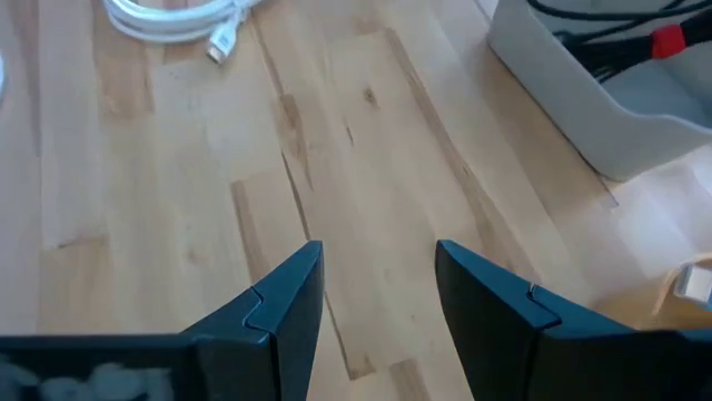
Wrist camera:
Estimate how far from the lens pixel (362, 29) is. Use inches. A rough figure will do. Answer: approximately 13 inches
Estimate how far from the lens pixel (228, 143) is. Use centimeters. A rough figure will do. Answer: approximately 28 centimeters
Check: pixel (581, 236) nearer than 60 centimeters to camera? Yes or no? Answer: yes
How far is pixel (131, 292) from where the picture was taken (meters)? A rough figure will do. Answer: approximately 0.23 meters
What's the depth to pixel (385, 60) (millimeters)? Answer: approximately 317 millimeters
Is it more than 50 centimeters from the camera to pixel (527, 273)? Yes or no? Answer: no
